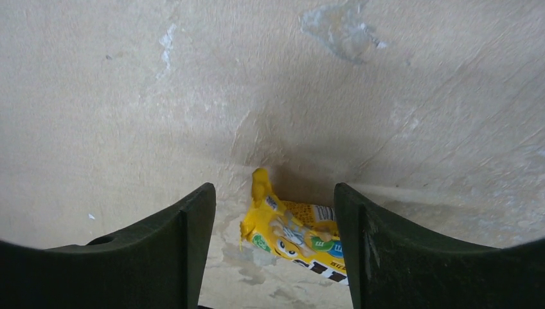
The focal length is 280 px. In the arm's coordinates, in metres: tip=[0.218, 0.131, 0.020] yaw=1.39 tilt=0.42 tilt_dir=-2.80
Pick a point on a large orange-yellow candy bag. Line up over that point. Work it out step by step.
Large orange-yellow candy bag: at (290, 228)
Where the gripper would land: (274, 187)
Error right in the image: about 0.010 m
Error up in the image: about -0.016 m
Image right, in the arm's axes = (cos(yaw), sin(yaw)) = (cos(1.39), sin(1.39)) = (0.180, 0.984)
Image up, in the arm's axes = (-sin(yaw), cos(yaw)) = (-0.984, 0.180)
Move = error right * image right + error up * image up = 0.010 * (0.180, 0.984) + (-0.016) * (-0.984, 0.180) = (0.018, 0.007) m
Goal = tip + move = (0.218, 0.131) + (0.018, 0.007) = (0.236, 0.138) m
Length of the move = sqrt(0.018^2 + 0.007^2) = 0.019 m
Already lined up (within 0.02 m)? 0.019 < 0.02, so yes
